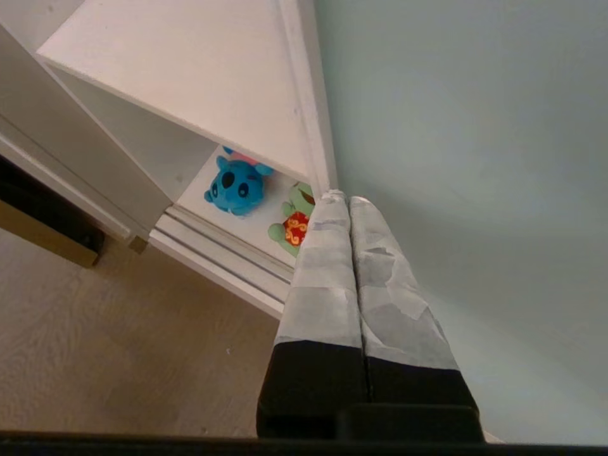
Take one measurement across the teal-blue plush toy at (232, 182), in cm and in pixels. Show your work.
Actual size ~ 11.3 cm
Edges: (216, 176), (263, 193)
Apparent size = sqrt((263 - 216)**2 + (193 - 176)**2) = 50 px
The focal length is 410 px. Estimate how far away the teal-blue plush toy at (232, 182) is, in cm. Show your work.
Distance = focal length * actual size / apparent size = 410 * 11.3 / 50 = 92.7 cm
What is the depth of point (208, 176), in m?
1.010
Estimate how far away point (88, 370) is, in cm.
94.2
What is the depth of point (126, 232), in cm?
97.7
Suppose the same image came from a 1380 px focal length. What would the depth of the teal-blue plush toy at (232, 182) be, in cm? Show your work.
Distance = focal length * actual size / apparent size = 1380 * 11.3 / 50 = 311.9 cm
